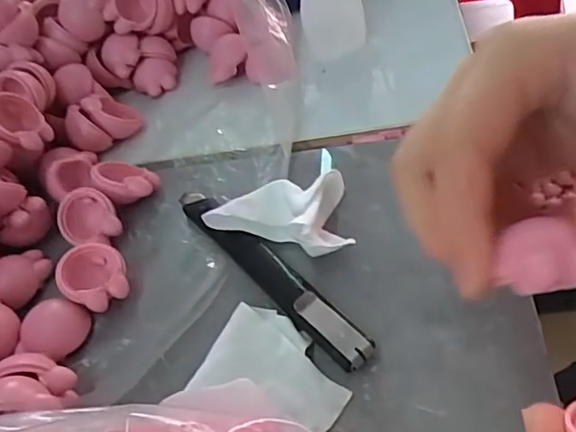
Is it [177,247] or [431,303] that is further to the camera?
[177,247]

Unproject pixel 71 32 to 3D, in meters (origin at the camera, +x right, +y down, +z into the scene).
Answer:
(-0.135, -0.114, 0.347)

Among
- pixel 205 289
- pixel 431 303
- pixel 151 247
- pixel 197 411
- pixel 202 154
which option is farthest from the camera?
pixel 202 154

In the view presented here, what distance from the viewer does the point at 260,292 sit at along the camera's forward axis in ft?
0.790

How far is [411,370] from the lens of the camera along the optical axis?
206 millimetres

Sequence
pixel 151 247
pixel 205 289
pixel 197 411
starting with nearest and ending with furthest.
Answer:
pixel 197 411
pixel 205 289
pixel 151 247

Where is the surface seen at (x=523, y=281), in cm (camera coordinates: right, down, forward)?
(6.0, 1.7, 14.3)

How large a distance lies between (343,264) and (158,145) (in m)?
0.144

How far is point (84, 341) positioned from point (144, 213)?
0.076 m

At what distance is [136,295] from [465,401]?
0.149m

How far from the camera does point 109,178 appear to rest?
0.928 feet

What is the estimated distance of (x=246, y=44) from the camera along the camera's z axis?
34.1cm

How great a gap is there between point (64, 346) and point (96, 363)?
0.61 inches

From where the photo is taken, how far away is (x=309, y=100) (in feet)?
1.062

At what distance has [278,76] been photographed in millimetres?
329

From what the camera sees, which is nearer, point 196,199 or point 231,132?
point 196,199

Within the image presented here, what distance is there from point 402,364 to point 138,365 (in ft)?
0.355

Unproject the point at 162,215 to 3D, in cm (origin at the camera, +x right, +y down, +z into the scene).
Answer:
(-6.5, 0.0, 29.1)

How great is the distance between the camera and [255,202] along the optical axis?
0.838ft

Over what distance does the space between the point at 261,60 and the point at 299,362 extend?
197 mm

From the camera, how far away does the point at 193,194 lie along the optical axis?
0.288 metres

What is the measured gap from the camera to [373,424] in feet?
0.644

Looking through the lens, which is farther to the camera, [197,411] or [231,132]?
[231,132]
